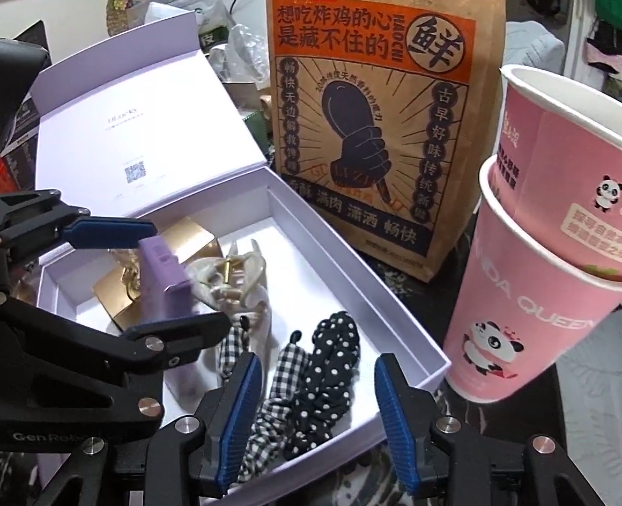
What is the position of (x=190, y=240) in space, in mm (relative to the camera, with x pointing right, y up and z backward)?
(-91, 10, -239)

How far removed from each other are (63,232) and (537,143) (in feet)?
0.657

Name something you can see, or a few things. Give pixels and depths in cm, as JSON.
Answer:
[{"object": "small purple box", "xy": [164, 278], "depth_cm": 14.2}, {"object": "open lilac gift box", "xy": [378, 305], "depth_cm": 18.6}, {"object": "polka-dot scrunchie", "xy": [330, 369], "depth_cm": 17.4}]

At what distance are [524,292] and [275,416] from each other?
0.134 metres

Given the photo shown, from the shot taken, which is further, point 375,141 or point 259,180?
point 259,180

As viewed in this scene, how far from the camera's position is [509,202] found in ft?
0.323

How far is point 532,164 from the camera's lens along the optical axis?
8.2cm

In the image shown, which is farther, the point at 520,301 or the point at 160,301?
the point at 160,301

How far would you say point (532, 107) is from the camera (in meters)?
0.073

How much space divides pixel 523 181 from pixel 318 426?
14.3 centimetres

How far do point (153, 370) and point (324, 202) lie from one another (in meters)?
0.199

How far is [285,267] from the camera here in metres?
0.265

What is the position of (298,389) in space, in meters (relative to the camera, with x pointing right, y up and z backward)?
(-0.007, -0.074, -0.170)

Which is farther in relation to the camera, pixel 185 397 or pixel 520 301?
pixel 185 397

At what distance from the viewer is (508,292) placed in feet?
0.354

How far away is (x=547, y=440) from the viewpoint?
60 mm

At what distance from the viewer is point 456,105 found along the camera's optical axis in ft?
0.513

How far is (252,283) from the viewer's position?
7.35 inches
